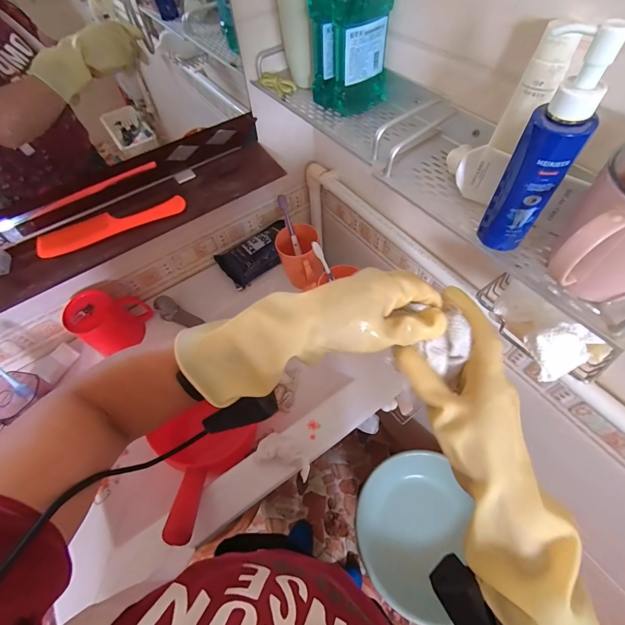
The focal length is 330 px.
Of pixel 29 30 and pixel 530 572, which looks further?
pixel 29 30

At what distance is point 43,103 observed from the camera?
0.646 m

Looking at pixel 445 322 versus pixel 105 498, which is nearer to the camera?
pixel 445 322

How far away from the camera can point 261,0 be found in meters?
0.457

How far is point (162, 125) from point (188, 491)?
2.249 meters

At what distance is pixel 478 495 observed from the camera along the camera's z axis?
255 mm

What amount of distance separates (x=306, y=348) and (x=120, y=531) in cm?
48.0

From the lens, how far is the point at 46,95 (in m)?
0.644

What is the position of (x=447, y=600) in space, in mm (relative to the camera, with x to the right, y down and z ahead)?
(104, 220, 258)

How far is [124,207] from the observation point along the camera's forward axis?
52.8 cm

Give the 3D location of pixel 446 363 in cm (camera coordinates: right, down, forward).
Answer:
(11.8, 4.5, 29.2)

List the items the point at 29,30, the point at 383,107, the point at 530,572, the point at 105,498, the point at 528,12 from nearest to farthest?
the point at 530,572, the point at 528,12, the point at 383,107, the point at 105,498, the point at 29,30

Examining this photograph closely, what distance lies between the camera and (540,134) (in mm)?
236

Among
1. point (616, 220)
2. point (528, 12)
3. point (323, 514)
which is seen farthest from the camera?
point (323, 514)

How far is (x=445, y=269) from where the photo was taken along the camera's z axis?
525mm

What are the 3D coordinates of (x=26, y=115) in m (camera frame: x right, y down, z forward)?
(-0.559, -0.387, 0.633)

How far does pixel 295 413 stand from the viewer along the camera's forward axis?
0.640 meters

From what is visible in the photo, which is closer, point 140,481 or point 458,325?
point 458,325

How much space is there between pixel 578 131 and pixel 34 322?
0.780 meters

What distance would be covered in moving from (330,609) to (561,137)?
398 millimetres

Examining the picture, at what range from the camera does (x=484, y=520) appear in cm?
25.2

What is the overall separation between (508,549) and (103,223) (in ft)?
2.001

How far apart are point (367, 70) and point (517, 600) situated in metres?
0.552
